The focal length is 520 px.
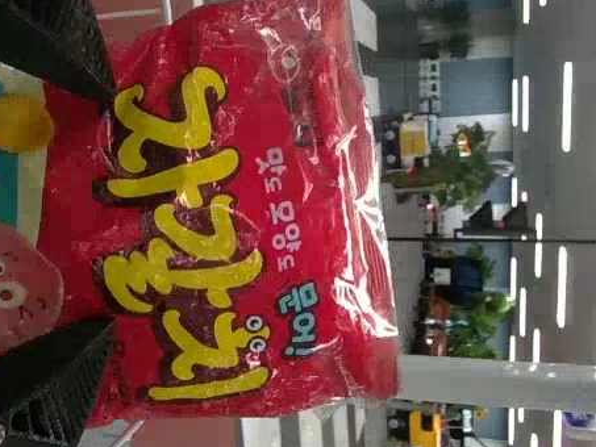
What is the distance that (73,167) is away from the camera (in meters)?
0.159

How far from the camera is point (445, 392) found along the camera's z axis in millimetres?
232

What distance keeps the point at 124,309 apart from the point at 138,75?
0.239ft

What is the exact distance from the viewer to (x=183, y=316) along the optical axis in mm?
160

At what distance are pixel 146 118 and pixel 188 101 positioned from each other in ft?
0.046

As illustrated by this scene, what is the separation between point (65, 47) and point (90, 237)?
0.189ft

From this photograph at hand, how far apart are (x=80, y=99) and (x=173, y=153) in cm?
3.3

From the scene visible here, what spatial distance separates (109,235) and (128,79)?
0.049m

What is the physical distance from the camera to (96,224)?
6.23 inches

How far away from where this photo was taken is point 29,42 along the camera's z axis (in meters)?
0.121

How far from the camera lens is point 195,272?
159 millimetres

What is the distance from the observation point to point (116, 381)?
0.529 ft

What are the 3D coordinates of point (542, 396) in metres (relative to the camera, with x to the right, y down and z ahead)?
(0.105, 0.074, 0.221)

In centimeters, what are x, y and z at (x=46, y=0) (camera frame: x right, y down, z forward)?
(-5.8, -5.1, 11.8)

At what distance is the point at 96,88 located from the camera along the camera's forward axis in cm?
15.0

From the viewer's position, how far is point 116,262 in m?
0.158

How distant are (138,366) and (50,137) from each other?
7.6cm

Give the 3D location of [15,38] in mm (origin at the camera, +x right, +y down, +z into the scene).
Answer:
(-66, -43, 119)
